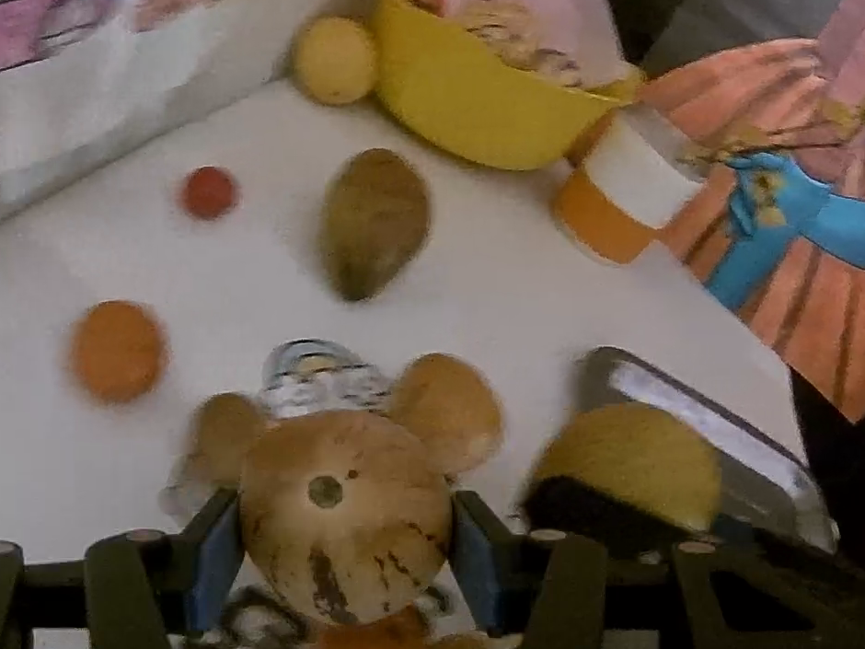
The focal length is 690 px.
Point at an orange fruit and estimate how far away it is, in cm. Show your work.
Pixel: (117, 353)
Edges: (118, 301), (118, 402)
Span in pixels = 402 - 301 = 101 px
Real span ≈ 3.2 cm
Depth = focal length × real span / span in pixels = 690 × 3.2 / 101 = 21.9 cm
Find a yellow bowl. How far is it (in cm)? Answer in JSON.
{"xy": [485, 111], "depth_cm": 40.7}
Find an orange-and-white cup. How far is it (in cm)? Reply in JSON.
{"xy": [628, 186], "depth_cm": 43.0}
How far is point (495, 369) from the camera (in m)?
0.324
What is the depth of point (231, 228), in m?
0.303
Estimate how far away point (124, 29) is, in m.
0.212
